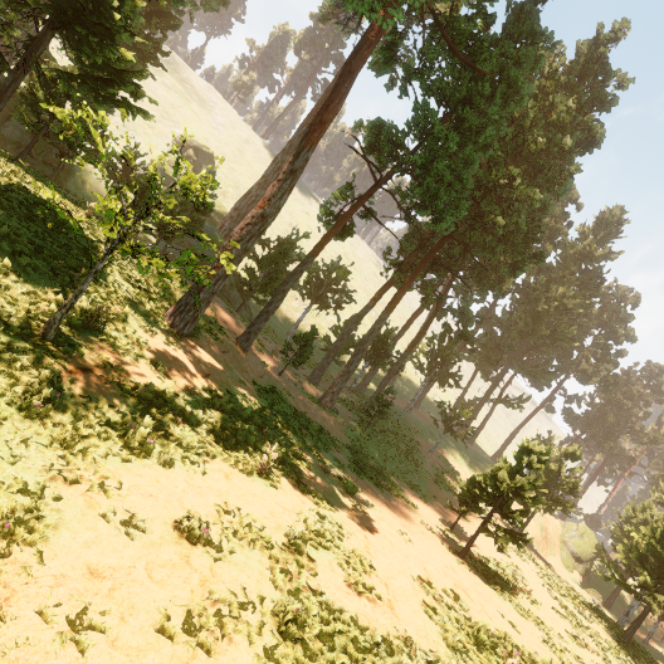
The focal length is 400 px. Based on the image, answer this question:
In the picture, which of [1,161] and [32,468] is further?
[1,161]

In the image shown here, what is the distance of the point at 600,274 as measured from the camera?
46.5m

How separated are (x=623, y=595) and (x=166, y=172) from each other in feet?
205

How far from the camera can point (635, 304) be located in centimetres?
5429

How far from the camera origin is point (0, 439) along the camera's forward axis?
21.1 feet

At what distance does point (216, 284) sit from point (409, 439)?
23596mm

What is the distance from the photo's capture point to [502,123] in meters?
22.8

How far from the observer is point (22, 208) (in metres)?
12.9

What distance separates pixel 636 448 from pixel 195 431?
89.8 meters

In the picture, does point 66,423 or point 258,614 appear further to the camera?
point 66,423

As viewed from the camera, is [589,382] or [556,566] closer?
[556,566]

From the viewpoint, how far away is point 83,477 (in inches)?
263

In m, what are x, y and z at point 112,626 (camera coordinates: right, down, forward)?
(-2.51, 3.38, 4.55)

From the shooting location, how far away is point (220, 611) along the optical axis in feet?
18.0

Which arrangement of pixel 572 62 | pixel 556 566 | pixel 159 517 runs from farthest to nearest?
1. pixel 556 566
2. pixel 572 62
3. pixel 159 517

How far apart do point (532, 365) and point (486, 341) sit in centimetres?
926

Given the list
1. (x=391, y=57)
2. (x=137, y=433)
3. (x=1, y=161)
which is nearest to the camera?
(x=137, y=433)

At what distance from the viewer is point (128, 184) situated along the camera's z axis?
19.1 meters

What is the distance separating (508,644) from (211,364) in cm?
1267

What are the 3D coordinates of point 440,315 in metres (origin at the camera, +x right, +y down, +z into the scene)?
(10.66, -1.59, 39.31)

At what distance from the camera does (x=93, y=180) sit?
34.4 metres

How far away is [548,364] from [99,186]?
2049 inches

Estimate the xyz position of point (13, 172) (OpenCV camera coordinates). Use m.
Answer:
(-11.34, -5.63, 14.69)
